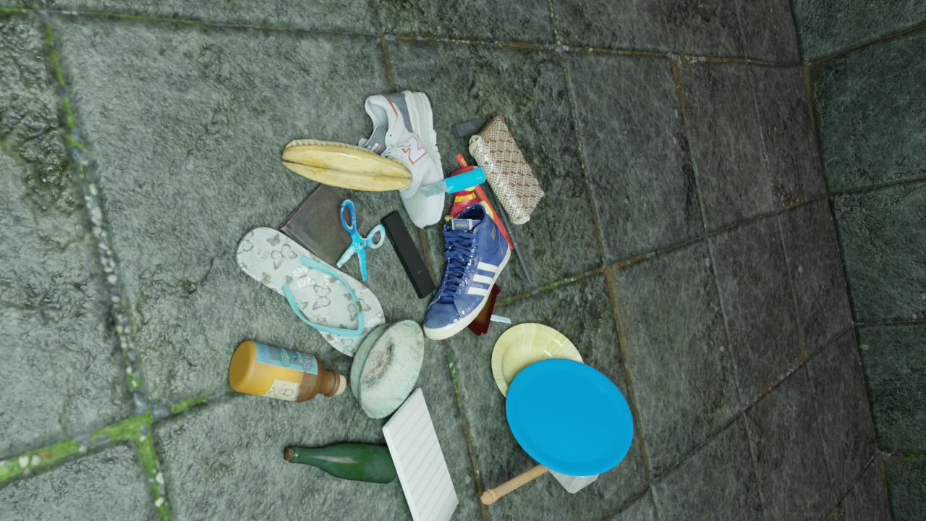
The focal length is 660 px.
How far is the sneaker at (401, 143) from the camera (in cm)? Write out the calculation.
Edges: (394, 92), (420, 228)
Actual size across the line of sight ≈ 22.2 cm
Size in pixels = √((420 − 394)² + (228 − 92)²) = 138 px
Distance from the camera = focal length × actual size / size in pixels = 660 × 22.2 / 138 = 106.2 cm
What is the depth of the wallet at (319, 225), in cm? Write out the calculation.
Edges: (298, 205), (351, 242)
Actual size across the line of sight ≈ 9.6 cm
Size in pixels = √((351 − 298)² + (242 − 205)²) = 65 px
Distance from the camera = focal length × actual size / size in pixels = 660 × 9.6 / 65 = 97.5 cm
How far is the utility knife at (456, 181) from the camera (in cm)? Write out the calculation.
Edges: (424, 195), (484, 172)
Actual size across the line of sight ≈ 10.4 cm
Size in pixels = √((484 − 424)² + (195 − 172)²) = 64 px
Distance from the camera = focal length × actual size / size in pixels = 660 × 10.4 / 64 = 107.2 cm
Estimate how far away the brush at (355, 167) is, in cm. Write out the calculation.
Edges: (282, 154), (412, 178)
Actual size across the line of sight ≈ 19.7 cm
Size in pixels = √((412 − 282)² + (178 − 154)²) = 132 px
Distance from the camera = focal length × actual size / size in pixels = 660 × 19.7 / 132 = 98.5 cm
